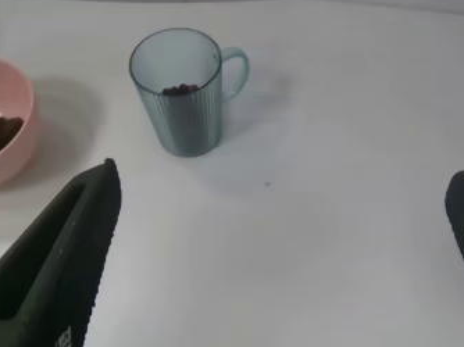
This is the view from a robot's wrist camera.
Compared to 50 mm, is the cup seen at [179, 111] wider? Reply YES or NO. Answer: YES
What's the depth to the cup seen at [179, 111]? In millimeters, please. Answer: about 402 mm
